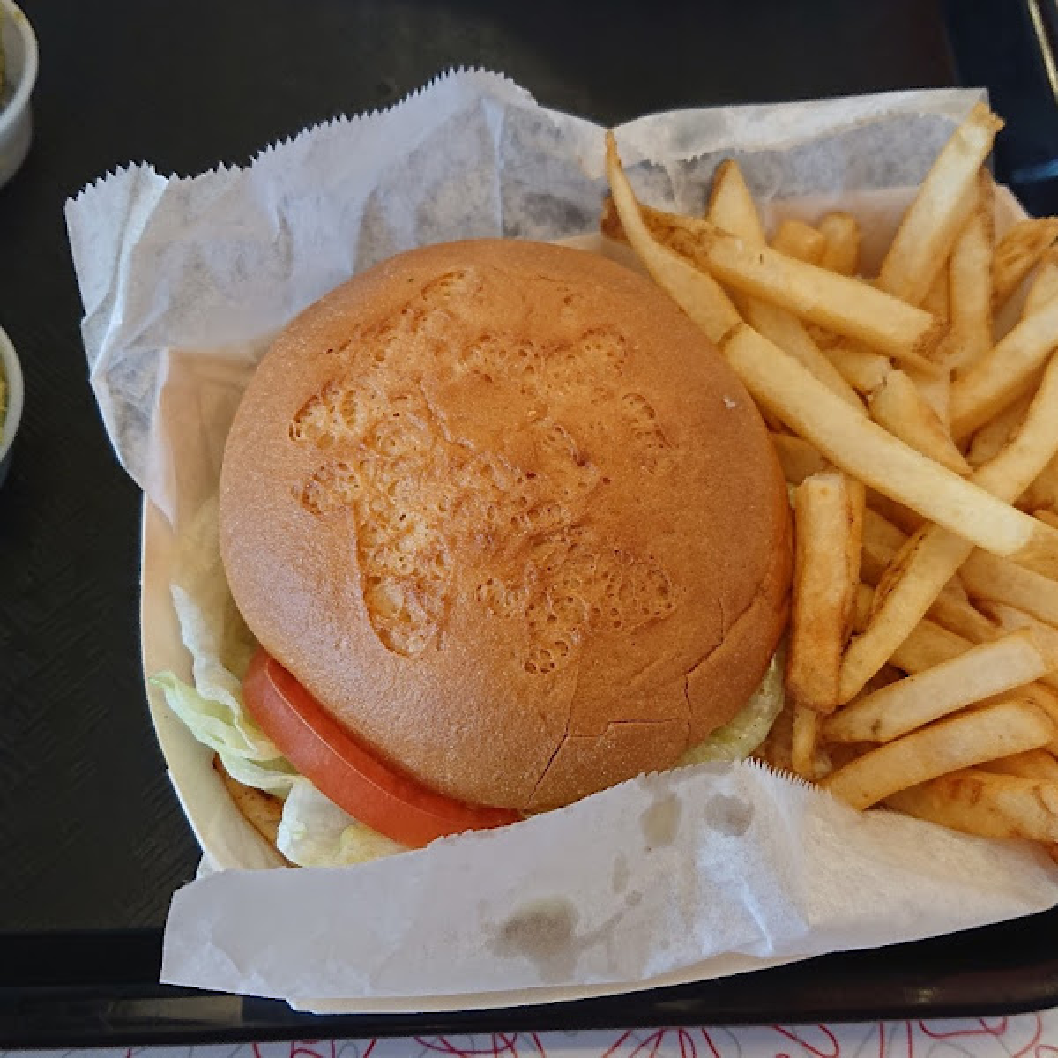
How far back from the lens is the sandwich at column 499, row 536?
32 cm
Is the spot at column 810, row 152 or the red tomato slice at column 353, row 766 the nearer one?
The red tomato slice at column 353, row 766
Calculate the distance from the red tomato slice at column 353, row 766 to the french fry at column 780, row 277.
14 cm
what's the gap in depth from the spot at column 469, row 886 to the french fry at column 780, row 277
6 cm
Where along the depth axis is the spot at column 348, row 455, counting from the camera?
33 cm
